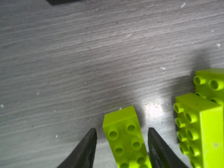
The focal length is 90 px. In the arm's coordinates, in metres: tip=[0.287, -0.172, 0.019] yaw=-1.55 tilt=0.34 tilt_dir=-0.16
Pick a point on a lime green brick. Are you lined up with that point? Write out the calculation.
Lime green brick: pixel (126, 139)
Going straight down, the gripper lands at: (120, 134)
Gap right in the picture ~ 0.005 m
Gap up in the picture ~ 0.004 m
Picture right, in the arm's axes = (cos(yaw), sin(yaw)) = (cos(-1.55), sin(-1.55)) = (0.021, -1.000)
Picture up, in the arm's axes = (-sin(yaw), cos(yaw)) = (1.000, 0.021)
Move = gap right * picture right + gap up * picture up = 0.005 * (0.021, -1.000) + 0.004 * (1.000, 0.021) = (0.004, -0.005) m
Goal = tip + move = (0.287, -0.172) + (0.004, -0.005) = (0.291, -0.177) m
Distance to move = sqrt(0.004**2 + (-0.005)**2) = 0.006 m
Lined up (within 0.02 m)? 0.006 < 0.02, so yes
